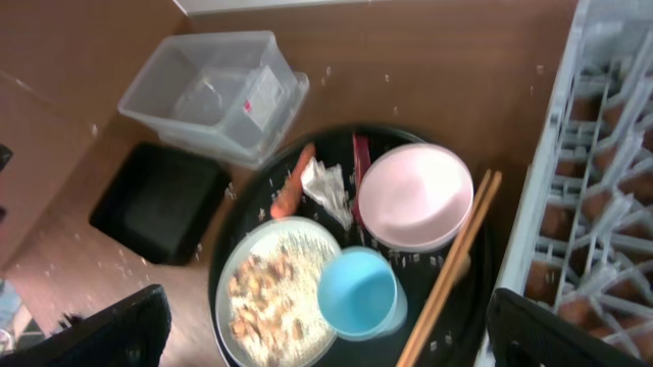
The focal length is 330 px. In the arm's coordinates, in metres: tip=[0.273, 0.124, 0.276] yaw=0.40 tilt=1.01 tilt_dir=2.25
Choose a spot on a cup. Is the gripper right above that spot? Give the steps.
Cup: at (361, 296)
Going straight down, the gripper lands at: (444, 351)
Offset right in the image: about -0.073 m
Offset up in the image: about 0.054 m
Image right, in the arm's axes = (cos(yaw), sin(yaw)) = (cos(0.40), sin(0.40)) = (0.921, 0.389)
Image up, in the arm's axes = (-sin(yaw), cos(yaw)) = (-0.389, 0.921)
Move = offset right * image right + offset up * image up = -0.073 * (0.921, 0.389) + 0.054 * (-0.389, 0.921) = (-0.088, 0.021) m
New position = tip + move = (0.273, 0.124) + (-0.088, 0.021) = (0.185, 0.145) m
Distance to move = sqrt((-0.088)^2 + 0.021^2) = 0.090 m
Lined up (within 0.02 m)? 0.090 >= 0.02, so no
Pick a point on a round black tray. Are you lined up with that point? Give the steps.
Round black tray: at (456, 332)
Going straight down, the gripper lands at: (444, 351)
Offset right in the image: about 0.014 m
Offset up in the image: about 0.016 m
Image right, in the arm's axes = (cos(yaw), sin(yaw)) = (cos(0.40), sin(0.40)) = (0.921, 0.389)
Image up, in the arm's axes = (-sin(yaw), cos(yaw)) = (-0.389, 0.921)
Move = offset right * image right + offset up * image up = 0.014 * (0.921, 0.389) + 0.016 * (-0.389, 0.921) = (0.007, 0.020) m
New position = tip + move = (0.273, 0.124) + (0.007, 0.020) = (0.280, 0.144) m
Distance to move = sqrt(0.007^2 + 0.020^2) = 0.021 m
Lined up (within 0.02 m)? 0.021 >= 0.02, so no
